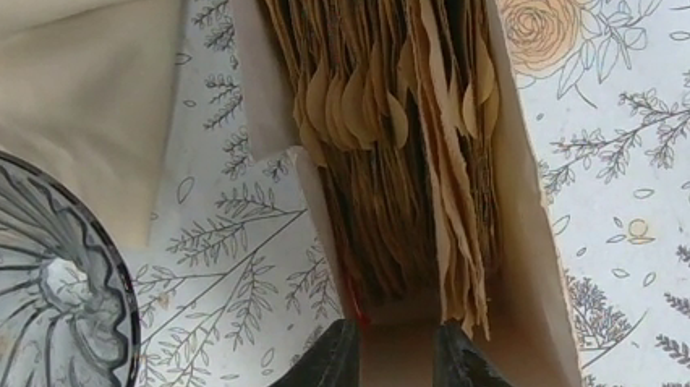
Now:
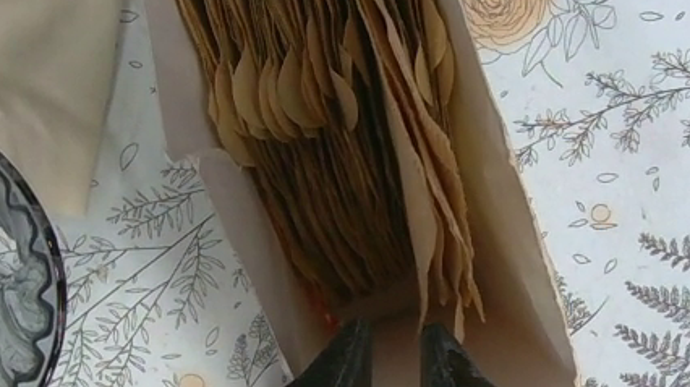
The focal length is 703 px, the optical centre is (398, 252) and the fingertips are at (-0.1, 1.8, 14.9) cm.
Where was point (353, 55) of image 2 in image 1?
[407, 79]
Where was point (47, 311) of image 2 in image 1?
[122, 342]
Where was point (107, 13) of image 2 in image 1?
[163, 59]
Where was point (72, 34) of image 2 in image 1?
[132, 81]
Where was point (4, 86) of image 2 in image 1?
[73, 133]
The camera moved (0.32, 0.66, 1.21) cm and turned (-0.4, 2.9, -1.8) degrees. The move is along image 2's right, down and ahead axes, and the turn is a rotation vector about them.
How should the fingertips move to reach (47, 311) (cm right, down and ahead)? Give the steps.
Same point in image 1: (122, 342)
Lens distortion: small
Corrected for the turn = (122, 342) rotated by (0.4, -2.9, 1.8) degrees = (78, 329)
Shift in x = 78 - 47 = 31 px
Pixels from centre = 78 - 398 = -320 px
Depth = (focal length * move right - pixels from centre * move ahead) / shift = (703 * 0.32 - (-320) * 1.21) / 31 = (224.96 - (-387.2)) / 31 = 612.16 / 31 = 19.7 cm
Right of the camera = (x - centre x) * depth / focal length = (47 - 398) * 19.7 / 703 = -9.8 cm
Down from the camera = (y - centre y) * depth / focal length = (311 - 252) * 19.7 / 703 = 1.7 cm
Offset = (right, down, depth) - fingertips = (-9.8, 1.7, 19.7) - (-0.1, 1.8, 14.9) = (-9.7, -0.1, 4.8) cm
Between the fingers? no
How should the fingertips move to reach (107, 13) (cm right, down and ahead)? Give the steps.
Same point in image 1: (163, 59)
Lens distortion: small
Corrected for the turn = (163, 59) rotated by (0.4, -2.9, 1.8) degrees = (129, 42)
Shift in y = 42 - 13 = 29 px
Pixels from centre = 42 - 252 = -210 px
Depth = (focal length * move down - pixels from centre * move ahead) / shift = (703 * 0.66 - (-210) * 1.21) / 29 = (463.98 - (-254.1)) / 29 = 718.08 / 29 = 24.8 cm
Right of the camera ≈ -10.4 cm
Down from the camera ≈ -8.5 cm
Offset = (right, down, depth) - fingertips = (-10.4, -8.5, 24.8) - (-0.1, 1.8, 14.9) = (-10.3, -10.3, 9.9) cm
Between the fingers? no
